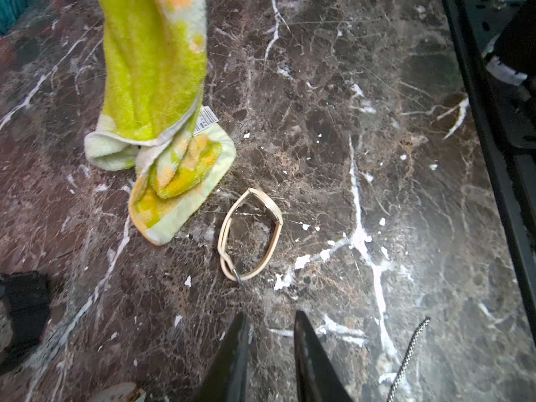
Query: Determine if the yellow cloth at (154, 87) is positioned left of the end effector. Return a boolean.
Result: True
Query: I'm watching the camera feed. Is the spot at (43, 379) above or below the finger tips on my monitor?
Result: Below
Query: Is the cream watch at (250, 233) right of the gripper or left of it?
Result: Left
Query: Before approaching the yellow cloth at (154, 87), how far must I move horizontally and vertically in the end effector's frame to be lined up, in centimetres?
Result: Left: 9 centimetres, up: 8 centimetres
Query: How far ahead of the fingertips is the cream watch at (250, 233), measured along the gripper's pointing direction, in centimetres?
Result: ~11 centimetres
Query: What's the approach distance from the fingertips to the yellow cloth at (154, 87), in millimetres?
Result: ~140 millimetres
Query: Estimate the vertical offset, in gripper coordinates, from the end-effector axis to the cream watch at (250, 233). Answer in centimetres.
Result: Down: 4 centimetres
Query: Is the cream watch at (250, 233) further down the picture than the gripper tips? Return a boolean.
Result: False
